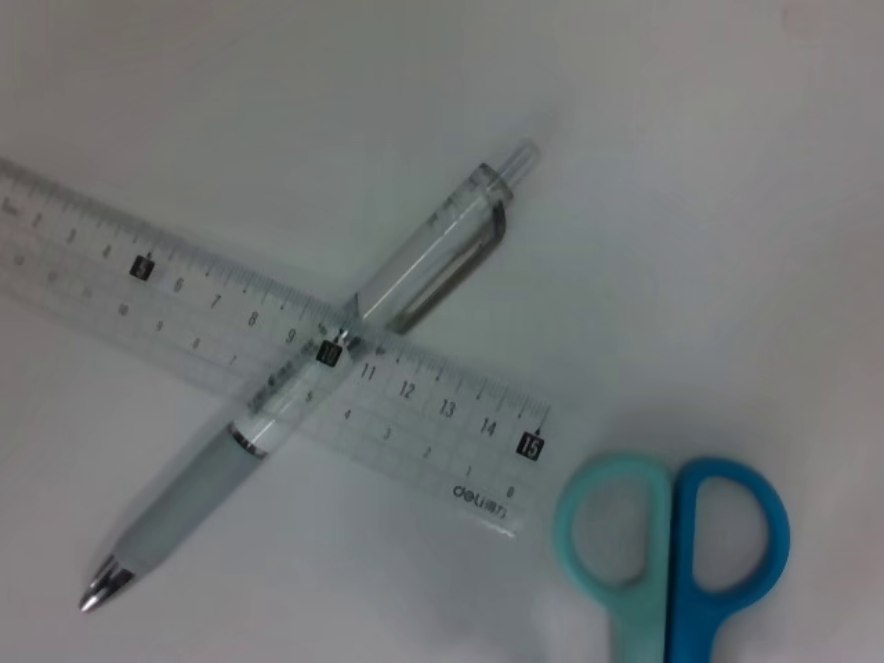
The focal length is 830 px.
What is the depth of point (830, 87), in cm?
19.6
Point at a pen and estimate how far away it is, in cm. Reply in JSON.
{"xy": [467, 224], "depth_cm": 19.3}
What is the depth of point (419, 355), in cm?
19.5
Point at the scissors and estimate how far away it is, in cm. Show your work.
Location: (667, 618)
Edge pixels: (560, 558), (786, 558)
Size in the image = 786 - 560 = 226 px
Actual size ≈ 5.1 cm
Depth = focal length * actual size / size in the image = 830 * 5.1 / 226 = 18.7 cm
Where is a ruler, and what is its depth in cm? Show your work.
Location: (456, 434)
Edge pixels: (236, 399), (287, 287)
Size in the image = sqrt((287 - 236)^2 + (399 - 287)^2) = 123 px
Actual size ≈ 2.9 cm
Depth = focal length * actual size / size in the image = 830 * 2.9 / 123 = 19.6 cm
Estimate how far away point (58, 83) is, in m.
0.206
